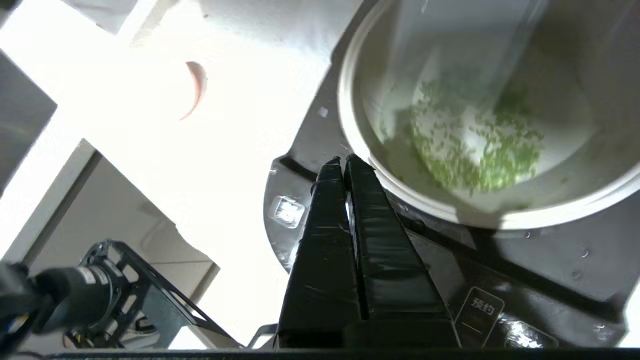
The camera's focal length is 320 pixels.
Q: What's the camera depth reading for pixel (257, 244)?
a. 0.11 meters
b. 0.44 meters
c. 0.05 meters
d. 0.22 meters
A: b
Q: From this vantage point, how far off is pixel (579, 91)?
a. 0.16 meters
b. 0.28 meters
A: b
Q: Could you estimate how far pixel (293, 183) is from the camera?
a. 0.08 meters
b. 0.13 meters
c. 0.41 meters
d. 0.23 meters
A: d
